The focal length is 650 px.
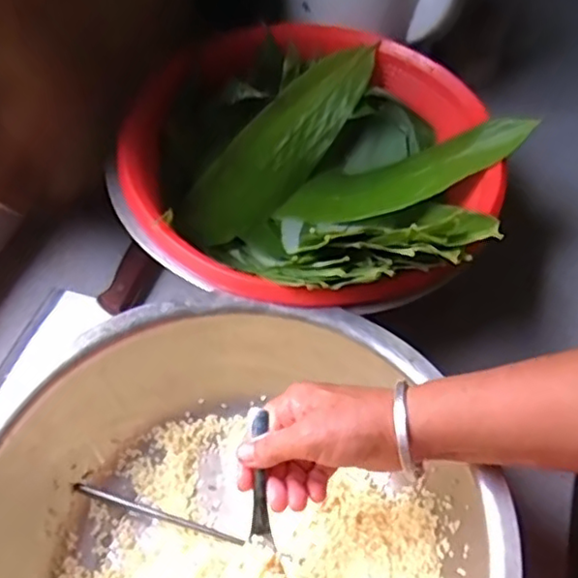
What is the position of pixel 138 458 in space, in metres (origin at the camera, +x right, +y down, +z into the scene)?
(-0.124, 0.141, 0.541)

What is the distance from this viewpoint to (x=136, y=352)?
511 millimetres

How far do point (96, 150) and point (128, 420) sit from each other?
0.260m

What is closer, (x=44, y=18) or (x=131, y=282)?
(x=44, y=18)

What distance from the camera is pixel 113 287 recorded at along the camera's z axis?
2.081 ft

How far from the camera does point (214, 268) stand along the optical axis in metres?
0.514

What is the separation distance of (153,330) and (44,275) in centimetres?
21.4

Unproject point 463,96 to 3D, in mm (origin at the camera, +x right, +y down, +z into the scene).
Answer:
(170, -187, 640)

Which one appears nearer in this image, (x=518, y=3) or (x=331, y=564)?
(x=331, y=564)

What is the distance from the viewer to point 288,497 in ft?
1.371

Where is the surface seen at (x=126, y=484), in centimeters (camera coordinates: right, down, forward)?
(-13.2, 16.0, 53.2)

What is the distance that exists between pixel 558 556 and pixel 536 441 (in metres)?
0.186

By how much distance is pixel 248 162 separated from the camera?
67.6 centimetres

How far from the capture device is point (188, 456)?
0.547 meters

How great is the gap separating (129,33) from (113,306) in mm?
252

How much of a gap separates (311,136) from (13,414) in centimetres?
39.7

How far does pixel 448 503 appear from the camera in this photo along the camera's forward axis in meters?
0.464

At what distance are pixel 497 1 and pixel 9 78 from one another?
0.612 meters

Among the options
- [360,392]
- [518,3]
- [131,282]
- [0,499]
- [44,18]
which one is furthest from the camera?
[518,3]

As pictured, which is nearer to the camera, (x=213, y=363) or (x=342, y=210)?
(x=213, y=363)

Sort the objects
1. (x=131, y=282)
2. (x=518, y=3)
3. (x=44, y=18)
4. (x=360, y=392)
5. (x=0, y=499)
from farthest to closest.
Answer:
1. (x=518, y=3)
2. (x=131, y=282)
3. (x=44, y=18)
4. (x=0, y=499)
5. (x=360, y=392)

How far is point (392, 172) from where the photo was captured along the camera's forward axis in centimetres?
67.9

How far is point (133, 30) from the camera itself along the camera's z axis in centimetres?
63.2
